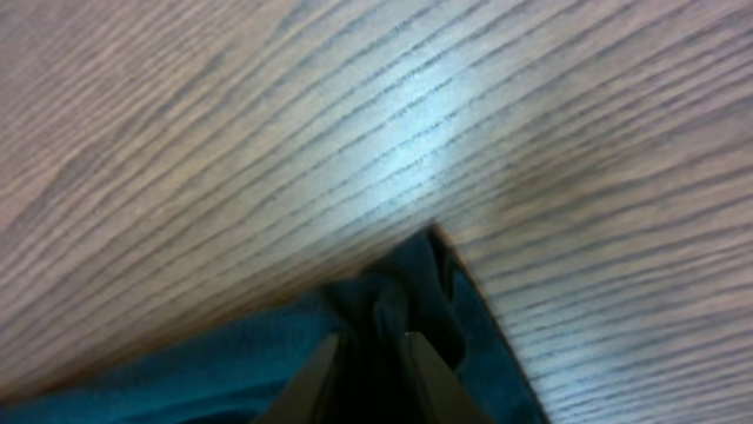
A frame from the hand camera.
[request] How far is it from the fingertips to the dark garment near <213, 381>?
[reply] approximately 0.142 meters
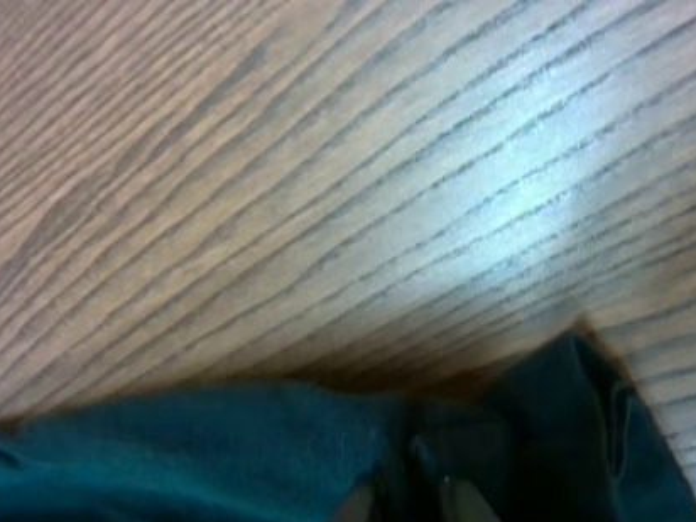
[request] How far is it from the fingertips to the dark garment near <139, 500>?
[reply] approximately 0.177 meters
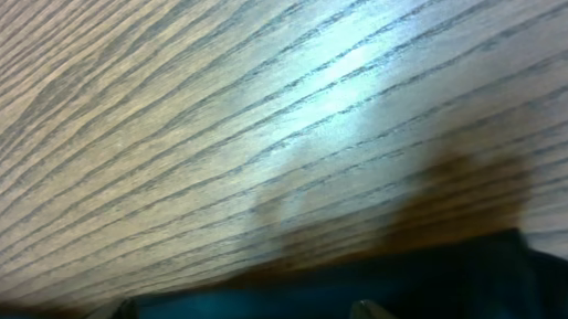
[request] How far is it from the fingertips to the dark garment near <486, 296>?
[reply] approximately 0.087 meters
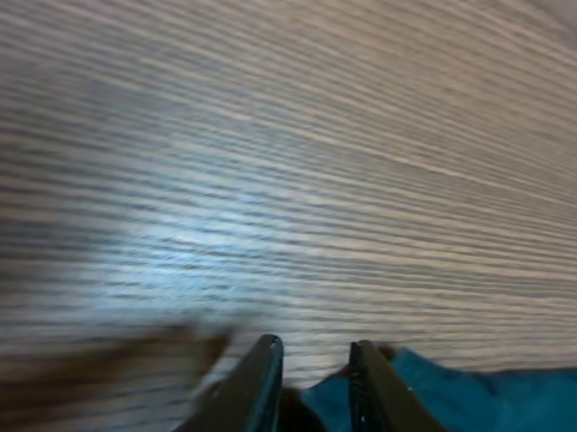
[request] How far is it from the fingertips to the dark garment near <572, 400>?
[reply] approximately 0.191 meters
